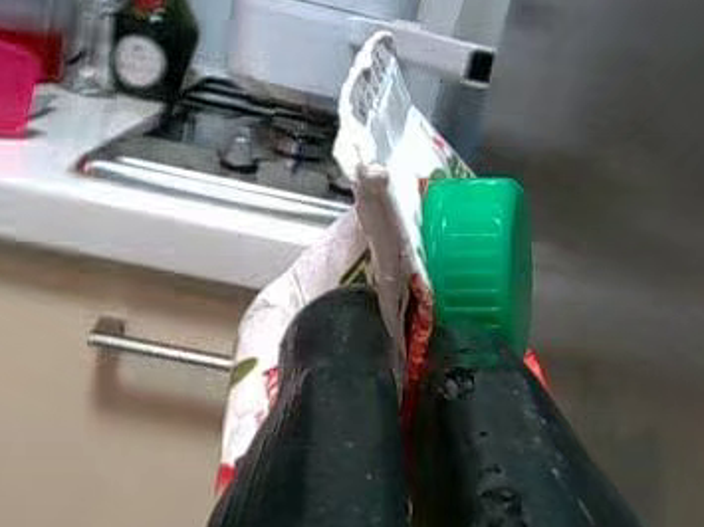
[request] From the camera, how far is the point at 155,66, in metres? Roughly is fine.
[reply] 0.89 metres
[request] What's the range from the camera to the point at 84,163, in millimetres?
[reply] 507 millimetres
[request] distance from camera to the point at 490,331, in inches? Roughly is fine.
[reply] 3 inches
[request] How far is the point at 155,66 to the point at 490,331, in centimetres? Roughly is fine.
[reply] 87 centimetres
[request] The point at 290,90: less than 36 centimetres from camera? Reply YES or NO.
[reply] NO
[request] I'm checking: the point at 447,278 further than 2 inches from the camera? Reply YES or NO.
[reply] YES
